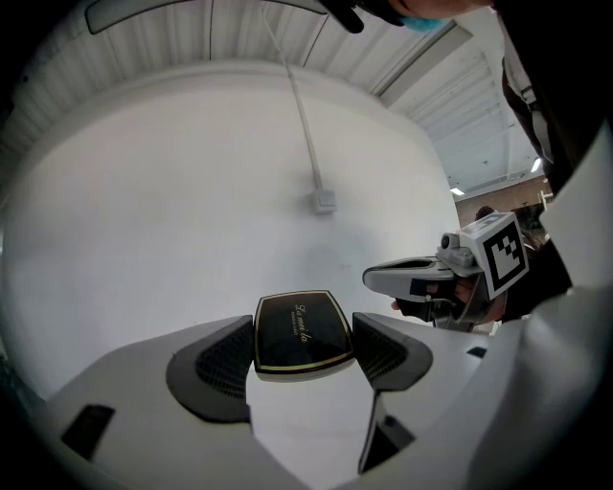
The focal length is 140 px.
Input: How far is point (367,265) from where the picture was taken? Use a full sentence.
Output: Point (367,265) has a depth from the camera of 577 mm.
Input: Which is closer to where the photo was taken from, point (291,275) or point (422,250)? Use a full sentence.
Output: Of point (291,275) and point (422,250), the one in front from the camera's view is point (291,275).
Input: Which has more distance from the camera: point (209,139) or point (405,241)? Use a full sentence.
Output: Ranking point (405,241) and point (209,139) by depth, the farther comes out as point (405,241).
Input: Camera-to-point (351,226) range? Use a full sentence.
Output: The z-distance from the camera to point (351,226) is 573 mm.
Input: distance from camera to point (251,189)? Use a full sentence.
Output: Relative to the camera, point (251,189) sits at a depth of 464 mm.
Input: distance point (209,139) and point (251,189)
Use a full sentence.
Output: Measured point to point, point (209,139) and point (251,189) are 288 mm apart.
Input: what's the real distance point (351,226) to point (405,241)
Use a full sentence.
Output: The actual distance between point (351,226) and point (405,241) is close to 354 mm.
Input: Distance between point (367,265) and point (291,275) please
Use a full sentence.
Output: In the real scene, point (367,265) and point (291,275) are separated by 322 mm, point to point.
